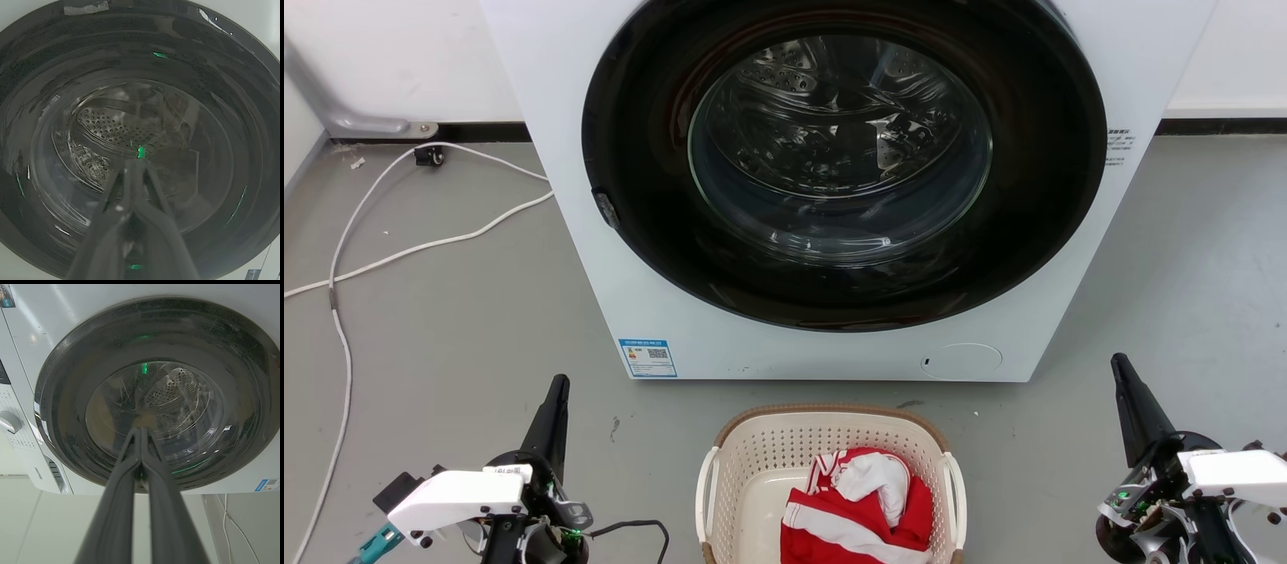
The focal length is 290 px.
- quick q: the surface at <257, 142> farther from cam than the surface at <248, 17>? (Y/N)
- Y
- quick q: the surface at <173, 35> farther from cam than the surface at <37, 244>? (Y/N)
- N
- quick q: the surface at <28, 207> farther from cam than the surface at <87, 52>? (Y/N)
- Y
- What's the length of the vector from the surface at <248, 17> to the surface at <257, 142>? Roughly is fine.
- About 0.16 m
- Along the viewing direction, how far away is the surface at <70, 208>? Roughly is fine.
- About 0.50 m
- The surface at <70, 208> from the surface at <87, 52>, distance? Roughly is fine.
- About 0.28 m
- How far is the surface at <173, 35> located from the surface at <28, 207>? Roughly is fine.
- About 0.34 m
